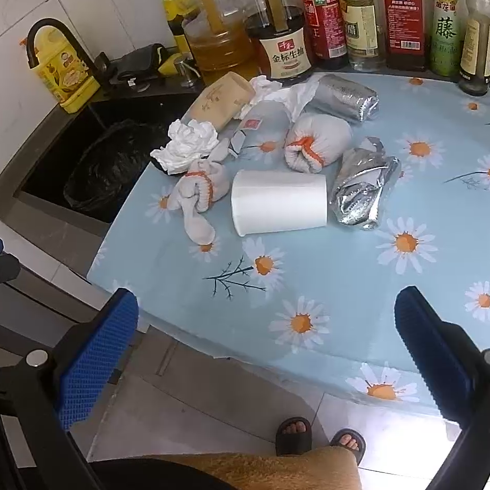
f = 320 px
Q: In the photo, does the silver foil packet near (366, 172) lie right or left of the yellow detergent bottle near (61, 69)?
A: Right.
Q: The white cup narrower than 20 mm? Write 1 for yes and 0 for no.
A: 0
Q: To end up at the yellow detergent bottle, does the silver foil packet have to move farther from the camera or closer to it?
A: Farther.
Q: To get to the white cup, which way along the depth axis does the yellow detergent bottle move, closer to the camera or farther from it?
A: Closer.
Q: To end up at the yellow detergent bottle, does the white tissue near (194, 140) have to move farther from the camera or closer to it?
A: Farther.
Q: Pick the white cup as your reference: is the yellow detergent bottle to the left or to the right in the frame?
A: Left.
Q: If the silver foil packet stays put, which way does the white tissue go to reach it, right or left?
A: Right.
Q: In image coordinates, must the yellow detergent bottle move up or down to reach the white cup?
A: Down.
